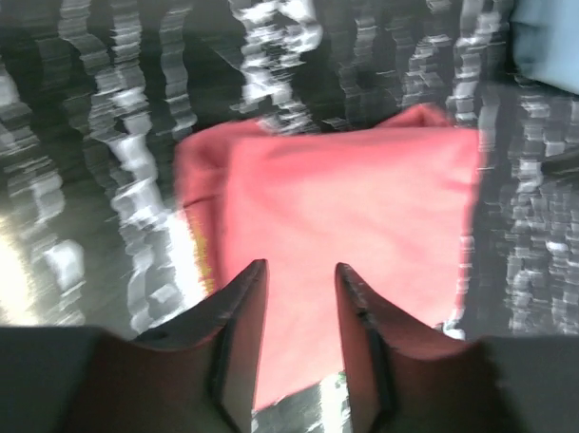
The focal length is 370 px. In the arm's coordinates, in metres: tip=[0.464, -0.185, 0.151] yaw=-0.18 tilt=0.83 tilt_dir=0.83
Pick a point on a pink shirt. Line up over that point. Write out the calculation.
Pink shirt: pixel (354, 213)
Spot straight below the gripper: (221, 227)
Gap right in the image ≈ 0.097 m
Gap up in the image ≈ 0.003 m
Image right, in the arm's axes = (cos(yaw), sin(yaw)) = (cos(-0.18), sin(-0.18)) = (0.984, -0.179)
Image up, in the arm's axes = (-sin(yaw), cos(yaw)) = (0.179, 0.984)
Move = gap right · image right + gap up · image up = 0.097 · (0.984, -0.179) + 0.003 · (0.179, 0.984) = (0.096, -0.014) m
Goal = tip + move = (0.464, -0.185) + (0.096, -0.014) = (0.560, -0.199) m
Distance to move = √(0.096² + (-0.014)²) = 0.097 m
Lined up before the move (within 0.02 m)? 0.097 ≥ 0.02, so no
